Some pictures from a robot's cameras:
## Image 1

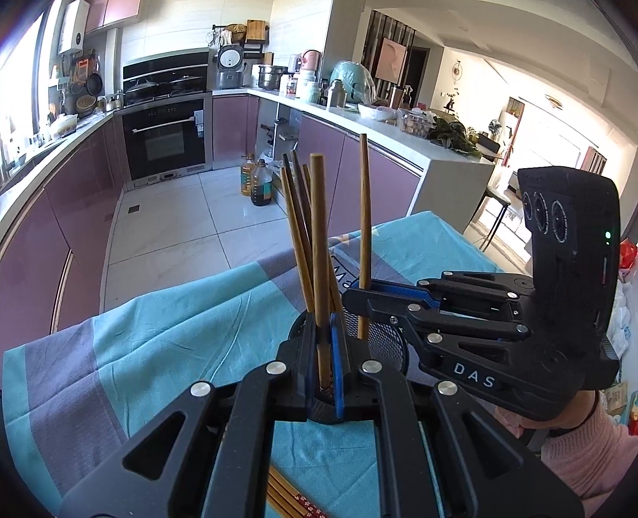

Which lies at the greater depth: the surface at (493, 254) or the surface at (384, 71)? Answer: surface at (384, 71)
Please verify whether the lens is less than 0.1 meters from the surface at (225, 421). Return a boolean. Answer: true
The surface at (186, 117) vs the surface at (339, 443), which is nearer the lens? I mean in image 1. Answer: surface at (339, 443)
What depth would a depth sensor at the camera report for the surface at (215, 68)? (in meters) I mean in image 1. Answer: 1.65
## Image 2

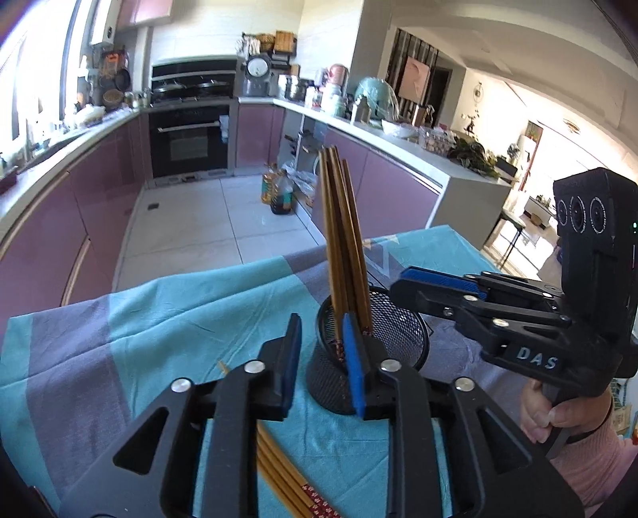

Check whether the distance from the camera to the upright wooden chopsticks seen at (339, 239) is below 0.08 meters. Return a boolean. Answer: false
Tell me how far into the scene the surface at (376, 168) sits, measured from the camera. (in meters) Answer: 0.93
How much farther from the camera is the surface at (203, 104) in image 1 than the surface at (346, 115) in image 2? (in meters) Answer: 0.37
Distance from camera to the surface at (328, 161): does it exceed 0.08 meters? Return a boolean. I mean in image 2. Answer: true
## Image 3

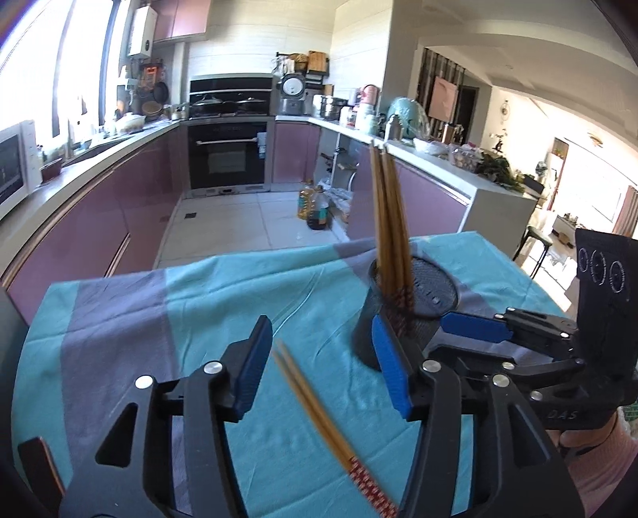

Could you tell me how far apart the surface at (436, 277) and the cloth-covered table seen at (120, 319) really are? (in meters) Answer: 0.37
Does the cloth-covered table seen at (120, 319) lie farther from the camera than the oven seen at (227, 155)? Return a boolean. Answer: false
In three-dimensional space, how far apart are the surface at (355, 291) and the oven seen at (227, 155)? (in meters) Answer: 2.14
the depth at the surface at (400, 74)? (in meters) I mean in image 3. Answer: 1.39
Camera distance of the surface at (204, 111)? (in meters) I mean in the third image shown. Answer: 1.78
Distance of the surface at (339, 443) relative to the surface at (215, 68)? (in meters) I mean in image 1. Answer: 2.66
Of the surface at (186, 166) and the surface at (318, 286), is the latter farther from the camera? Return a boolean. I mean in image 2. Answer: false
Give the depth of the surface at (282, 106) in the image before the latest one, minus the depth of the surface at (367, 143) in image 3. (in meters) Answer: 0.49
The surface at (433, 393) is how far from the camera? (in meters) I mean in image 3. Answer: 0.06
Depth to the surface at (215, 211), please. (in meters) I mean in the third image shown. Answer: 1.94
